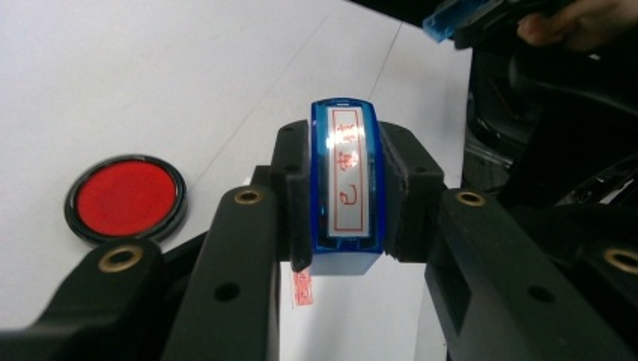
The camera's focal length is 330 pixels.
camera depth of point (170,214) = 20.5 centimetres
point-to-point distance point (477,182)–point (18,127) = 120.3 centimetres
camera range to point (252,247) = 6.2 centimetres
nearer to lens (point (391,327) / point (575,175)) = point (391,327)
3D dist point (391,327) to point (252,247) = 17.7 centimetres
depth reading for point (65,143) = 23.2 centimetres
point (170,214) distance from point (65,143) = 10.4 centimetres
